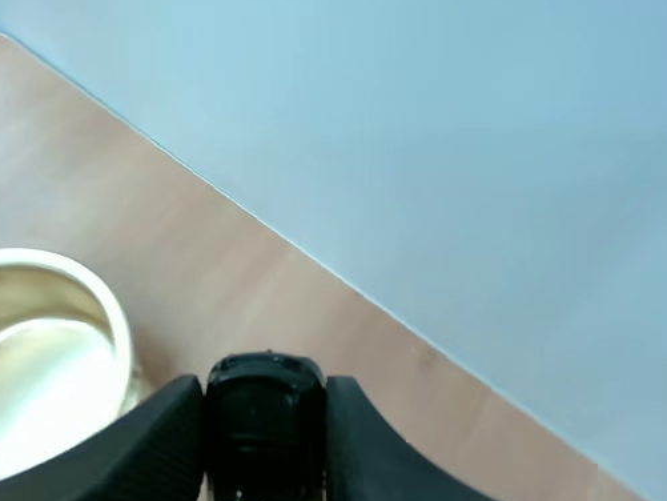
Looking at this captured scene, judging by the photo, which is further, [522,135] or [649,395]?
[649,395]

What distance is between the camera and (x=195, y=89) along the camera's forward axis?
328 mm

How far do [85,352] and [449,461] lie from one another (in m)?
0.258

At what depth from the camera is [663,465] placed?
10.96 inches

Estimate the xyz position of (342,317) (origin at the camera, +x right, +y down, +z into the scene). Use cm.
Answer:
(0.7, 5.0, 38.6)

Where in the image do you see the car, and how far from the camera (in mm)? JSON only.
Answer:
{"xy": [265, 452], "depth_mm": 108}

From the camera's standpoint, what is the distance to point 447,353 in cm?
36.6

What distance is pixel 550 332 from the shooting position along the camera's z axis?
256mm

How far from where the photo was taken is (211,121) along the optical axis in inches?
13.73

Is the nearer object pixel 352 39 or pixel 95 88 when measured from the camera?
pixel 352 39

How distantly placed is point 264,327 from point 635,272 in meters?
0.256

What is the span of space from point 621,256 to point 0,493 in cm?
19.4

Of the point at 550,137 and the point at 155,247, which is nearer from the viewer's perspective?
the point at 550,137

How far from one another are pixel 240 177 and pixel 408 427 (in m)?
0.216

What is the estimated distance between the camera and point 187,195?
0.432m

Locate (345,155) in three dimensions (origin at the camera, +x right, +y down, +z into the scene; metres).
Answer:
(0.006, -0.049, 0.265)

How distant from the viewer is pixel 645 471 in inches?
11.68

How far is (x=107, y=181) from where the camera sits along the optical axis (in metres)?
0.435
